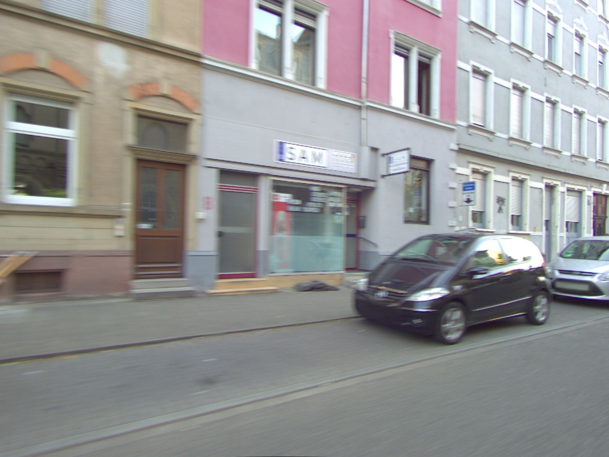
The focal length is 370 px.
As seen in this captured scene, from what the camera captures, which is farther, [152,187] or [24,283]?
[152,187]

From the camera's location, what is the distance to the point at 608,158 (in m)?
21.0

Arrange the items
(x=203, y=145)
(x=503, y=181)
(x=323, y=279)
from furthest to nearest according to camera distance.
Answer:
(x=503, y=181) → (x=323, y=279) → (x=203, y=145)

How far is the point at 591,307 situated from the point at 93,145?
1101 centimetres

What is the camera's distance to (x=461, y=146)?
13459mm

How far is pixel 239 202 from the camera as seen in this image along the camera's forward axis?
9120mm

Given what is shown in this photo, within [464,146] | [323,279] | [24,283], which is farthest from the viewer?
[464,146]

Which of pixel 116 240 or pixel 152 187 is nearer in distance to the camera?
pixel 116 240

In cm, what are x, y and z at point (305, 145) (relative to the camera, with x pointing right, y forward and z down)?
(2, 977, -208)

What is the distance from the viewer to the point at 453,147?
13.2 metres

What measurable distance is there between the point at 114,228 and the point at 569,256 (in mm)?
10602

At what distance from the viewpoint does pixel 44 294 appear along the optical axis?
21.4 ft

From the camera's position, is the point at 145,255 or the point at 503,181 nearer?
the point at 145,255

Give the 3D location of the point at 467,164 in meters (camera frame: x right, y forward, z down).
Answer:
(5.85, 13.85, -2.20)

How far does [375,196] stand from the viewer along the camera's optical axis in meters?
11.1

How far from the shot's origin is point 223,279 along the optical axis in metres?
8.43

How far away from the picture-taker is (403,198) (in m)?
12.9

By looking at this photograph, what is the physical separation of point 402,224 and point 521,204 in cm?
739

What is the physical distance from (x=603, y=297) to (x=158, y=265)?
388 inches

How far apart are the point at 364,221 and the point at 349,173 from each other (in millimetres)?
1607

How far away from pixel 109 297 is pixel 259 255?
346 centimetres

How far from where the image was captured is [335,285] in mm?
9692

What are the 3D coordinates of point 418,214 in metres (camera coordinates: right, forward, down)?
(3.81, 12.79, -0.46)
